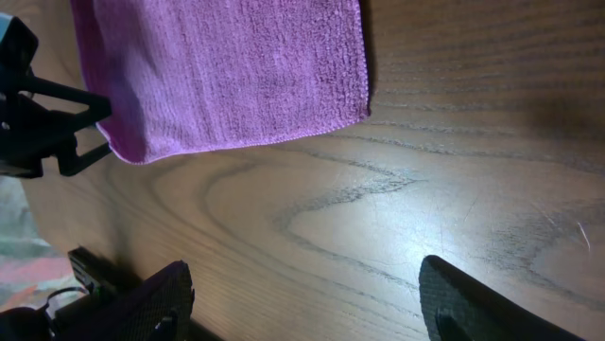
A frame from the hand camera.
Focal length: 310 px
depth to the cloth near 227,65	21.3 cm.
measured depth of pixel 430,123	14.4 cm.
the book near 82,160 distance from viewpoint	No book in this image.
